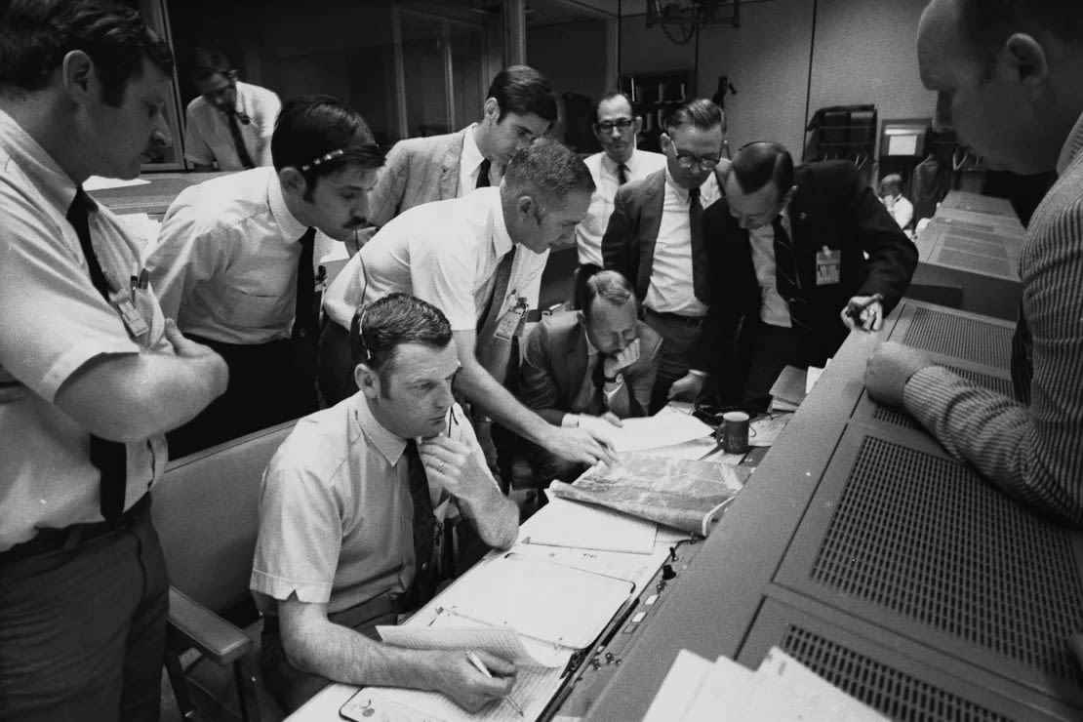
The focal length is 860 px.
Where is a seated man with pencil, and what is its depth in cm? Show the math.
Location: (375, 517)
Edge pixels: (348, 683), (411, 297)
Apparent span = sqrt((411 - 348)**2 + (683 - 297)**2) = 391 px
Actual span ~ 61.1 cm
Depth = focal length * actual span / apparent span = 860 * 61.1 / 391 = 134.4 cm
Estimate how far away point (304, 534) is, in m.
1.253
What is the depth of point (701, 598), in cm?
78.4
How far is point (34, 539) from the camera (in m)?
1.042
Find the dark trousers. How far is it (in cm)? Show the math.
Location: (253, 393)
Edge pixels: (169, 451), (314, 349)
Apparent span = sqrt((314 - 169)**2 + (451 - 349)**2) = 177 px
Actual span ~ 35.0 cm
Depth = focal length * actual span / apparent span = 860 * 35.0 / 177 = 170.1 cm
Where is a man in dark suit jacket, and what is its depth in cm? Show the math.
Location: (671, 241)
Edge pixels: (661, 406), (682, 105)
Apparent span = sqrt((682 - 661)**2 + (406 - 105)**2) = 302 px
Actual span ~ 88.7 cm
Depth = focal length * actual span / apparent span = 860 * 88.7 / 302 = 252.6 cm
